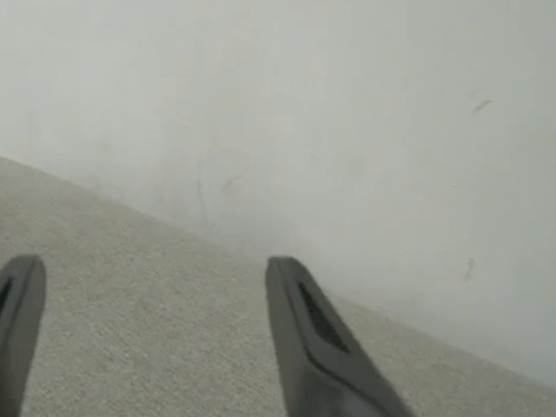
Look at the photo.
**Estimate depth: the point at (x=243, y=390). (Unit: millimeters) Answer in JSON.**
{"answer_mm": 303}

**Between the point at (x=525, y=277) and the point at (x=20, y=58), which is at greater depth? Answer in JSON.**
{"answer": "point at (x=20, y=58)"}

**Quick one: depth of the point at (x=283, y=53)? (Unit: millimeters) Answer in JSON.**
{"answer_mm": 510}

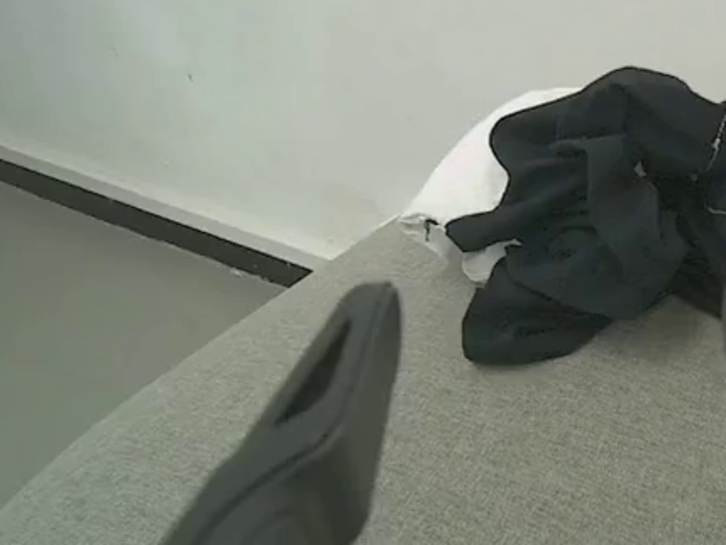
**Estimate depth: the garment near (x=642, y=207). (Unit: millimeters) Answer in JSON.**
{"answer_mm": 334}

**Between the point at (x=95, y=385) and the point at (x=708, y=535), which is at greater depth? Answer in JSON.**
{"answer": "point at (x=95, y=385)"}

**Quick one: depth of the point at (x=297, y=17)? (Unit: millimeters) Answer in JSON.**
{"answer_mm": 939}

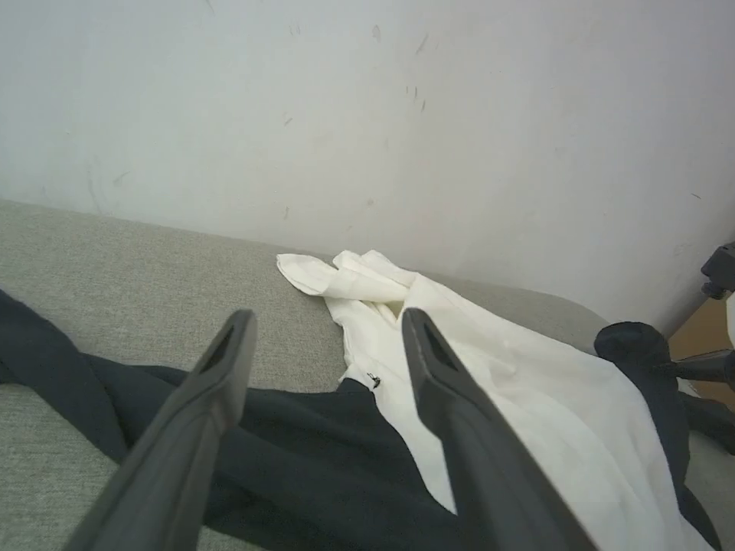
**Estimate depth: the point at (x=243, y=53). (Unit: millimeters) Answer in JSON.**
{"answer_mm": 444}

**Between the point at (x=281, y=425) and the point at (x=351, y=181), which is at greater depth? Answer in JSON.**
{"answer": "point at (x=351, y=181)"}

**Quick one: depth of the white wall near (x=315, y=114)? (Unit: millimeters) Answer in JSON.**
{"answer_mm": 506}

